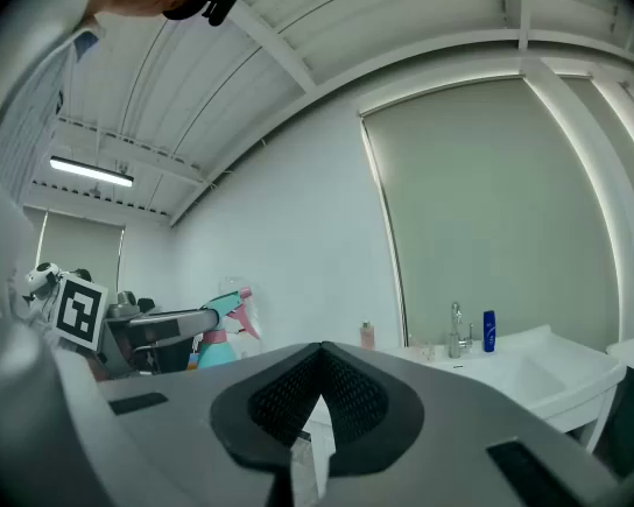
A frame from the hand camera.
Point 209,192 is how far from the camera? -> Looking through the camera, point 209,192 is about 2503 mm away.
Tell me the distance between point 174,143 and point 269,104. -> From point 174,143 to point 269,104 it is 1341 mm.
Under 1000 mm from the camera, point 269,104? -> nope
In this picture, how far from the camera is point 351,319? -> As far as I can tell, point 351,319 is 987 mm from the camera.
